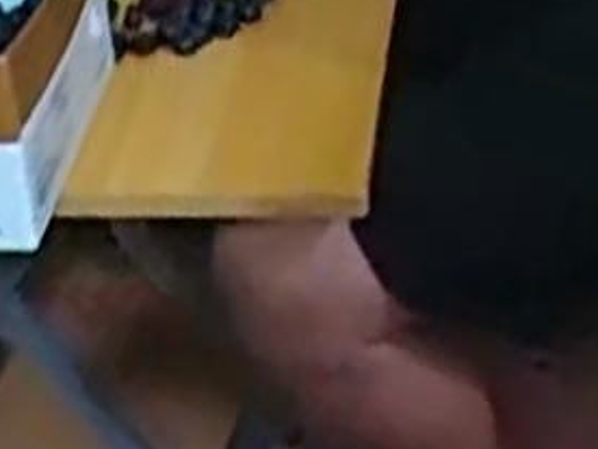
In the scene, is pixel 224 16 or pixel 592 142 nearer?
pixel 224 16

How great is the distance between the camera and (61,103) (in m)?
0.827

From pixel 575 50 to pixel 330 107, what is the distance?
0.158 metres

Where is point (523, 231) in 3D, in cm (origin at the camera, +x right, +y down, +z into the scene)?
(16.2, 0.4, 120.8)

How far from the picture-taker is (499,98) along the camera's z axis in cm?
108.8

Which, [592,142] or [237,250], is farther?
[592,142]

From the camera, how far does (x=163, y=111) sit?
955 millimetres

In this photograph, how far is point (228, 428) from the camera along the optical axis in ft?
4.269

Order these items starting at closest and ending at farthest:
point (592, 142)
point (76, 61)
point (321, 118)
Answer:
point (76, 61), point (321, 118), point (592, 142)

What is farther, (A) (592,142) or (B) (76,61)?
(A) (592,142)

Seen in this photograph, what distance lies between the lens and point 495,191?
46.87 inches

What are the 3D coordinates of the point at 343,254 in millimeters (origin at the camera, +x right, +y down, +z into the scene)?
(23, 16, 854)

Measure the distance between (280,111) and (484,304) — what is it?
394 mm

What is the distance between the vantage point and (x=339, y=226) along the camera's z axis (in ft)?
2.750

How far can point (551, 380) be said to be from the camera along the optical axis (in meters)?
1.343

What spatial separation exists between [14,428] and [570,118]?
1.450ft

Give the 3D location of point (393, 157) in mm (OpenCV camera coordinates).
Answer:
(68, -49, 1202)

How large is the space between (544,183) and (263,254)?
0.328 meters

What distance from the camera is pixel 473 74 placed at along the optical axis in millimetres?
1069

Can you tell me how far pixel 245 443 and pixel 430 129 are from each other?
0.295 meters

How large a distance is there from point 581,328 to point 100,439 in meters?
0.386

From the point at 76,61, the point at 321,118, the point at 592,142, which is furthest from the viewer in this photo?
the point at 592,142

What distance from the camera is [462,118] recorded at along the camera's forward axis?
1.120 m
